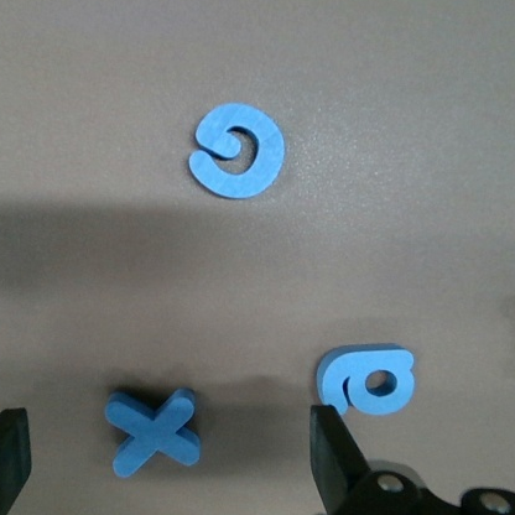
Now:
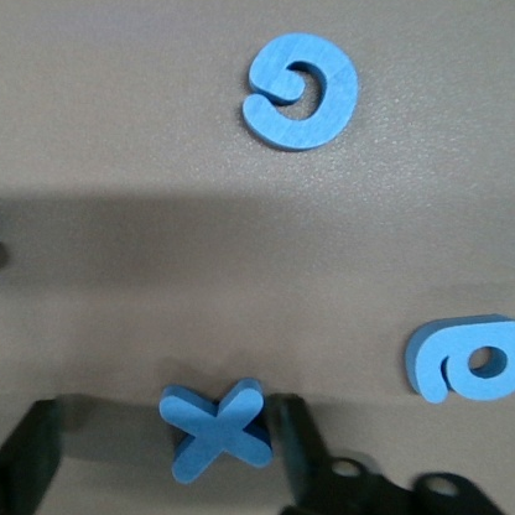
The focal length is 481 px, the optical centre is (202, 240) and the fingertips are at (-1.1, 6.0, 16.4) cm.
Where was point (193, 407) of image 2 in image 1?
[135, 412]
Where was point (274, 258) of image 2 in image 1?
[210, 287]
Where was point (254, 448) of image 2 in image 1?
[184, 449]
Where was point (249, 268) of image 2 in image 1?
[189, 294]
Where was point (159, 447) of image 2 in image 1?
[103, 445]
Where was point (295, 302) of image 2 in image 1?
[226, 325]
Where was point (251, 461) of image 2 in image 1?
[182, 460]
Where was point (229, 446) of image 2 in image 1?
[163, 446]
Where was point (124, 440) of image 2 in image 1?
[73, 437]
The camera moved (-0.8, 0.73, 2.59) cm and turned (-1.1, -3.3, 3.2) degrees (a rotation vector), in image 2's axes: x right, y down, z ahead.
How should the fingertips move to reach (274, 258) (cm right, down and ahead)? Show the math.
Same point in image 1: (210, 287)
Lens distortion: small
Corrected for the turn = (210, 287) rotated by (1.1, 3.3, -3.2) degrees = (240, 277)
Shift in x = 240 - 274 = -34 px
Pixels from centre = 240 - 202 = 38 px
Depth = (focal length · move right - pixels from centre · move ahead) / shift = (481 · (-0.8) - 38 · 2.59) / (-34) = (-384.8 - 98.42) / (-34) = -483.22 / (-34) = 14.2 cm
Right of the camera = (x - centre x) · depth / focal length = (274 - 202) · 14.2 / 481 = 2.1 cm
Down from the camera = (y - centre y) · depth / focal length = (258 - 240) · 14.2 / 481 = 0.5 cm
From the fingertips = (right, down, depth) - fingertips = (2.1, 0.5, 14.2) - (-1.1, 6.0, 16.4) = (3.2, -5.5, -2.2) cm
Is that point where the fingertips would close? no
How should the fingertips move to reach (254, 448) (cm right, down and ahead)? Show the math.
Same point in image 1: (184, 449)
Lens distortion: small
Corrected for the turn = (184, 449) rotated by (1.1, 3.3, -3.2) degrees = (223, 438)
Shift in x = 223 - 254 = -31 px
Pixels from centre = 223 - 202 = 21 px
Depth = (focal length · move right - pixels from centre · move ahead) / shift = (481 · (-0.8) - 21 · 2.59) / (-31) = (-384.8 - 54.39) / (-31) = -439.19 / (-31) = 14.2 cm
Right of the camera = (x - centre x) · depth / focal length = (254 - 202) · 14.2 / 481 = 1.5 cm
Down from the camera = (y - centre y) · depth / focal length = (448 - 240) · 14.2 / 481 = 6.1 cm
From the fingertips = (right, down, depth) - fingertips = (1.5, 6.1, 14.2) - (-1.1, 6.0, 16.4) = (2.6, 0.1, -2.2) cm
Is that point where the fingertips would close? maybe
